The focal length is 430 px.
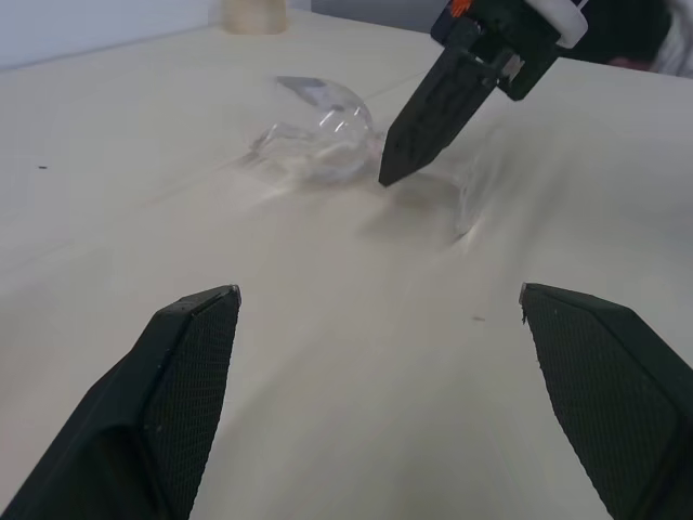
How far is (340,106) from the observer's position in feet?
0.982

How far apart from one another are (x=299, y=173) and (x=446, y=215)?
0.115m

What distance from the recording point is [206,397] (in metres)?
0.079

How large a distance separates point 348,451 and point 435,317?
8.6cm

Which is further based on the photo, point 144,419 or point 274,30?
point 274,30

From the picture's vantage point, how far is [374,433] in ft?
0.534

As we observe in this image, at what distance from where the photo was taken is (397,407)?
0.173 metres

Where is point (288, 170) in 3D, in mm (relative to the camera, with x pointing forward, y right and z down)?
(327, -44, -71)

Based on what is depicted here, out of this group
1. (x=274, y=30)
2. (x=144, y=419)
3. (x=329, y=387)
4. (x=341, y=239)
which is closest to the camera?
(x=144, y=419)

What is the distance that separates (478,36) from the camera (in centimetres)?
19.9

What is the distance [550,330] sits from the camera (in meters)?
0.090

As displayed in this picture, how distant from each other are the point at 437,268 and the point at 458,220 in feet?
0.164

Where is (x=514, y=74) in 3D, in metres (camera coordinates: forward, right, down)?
(0.206, 0.083, -0.093)

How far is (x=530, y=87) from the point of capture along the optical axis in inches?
8.21

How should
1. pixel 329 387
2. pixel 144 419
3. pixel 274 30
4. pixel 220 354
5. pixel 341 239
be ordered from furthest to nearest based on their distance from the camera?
pixel 274 30 → pixel 341 239 → pixel 329 387 → pixel 220 354 → pixel 144 419

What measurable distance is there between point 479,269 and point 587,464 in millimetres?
175

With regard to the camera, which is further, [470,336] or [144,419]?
[470,336]

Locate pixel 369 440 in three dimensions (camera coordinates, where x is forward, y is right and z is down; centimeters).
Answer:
(16.0, 0.9, 6.7)

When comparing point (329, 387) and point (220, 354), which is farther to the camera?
point (329, 387)

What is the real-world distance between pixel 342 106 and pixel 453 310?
16.6 cm

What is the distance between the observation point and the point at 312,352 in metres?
0.199

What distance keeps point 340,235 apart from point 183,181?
13.3 centimetres

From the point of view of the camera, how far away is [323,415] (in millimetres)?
172
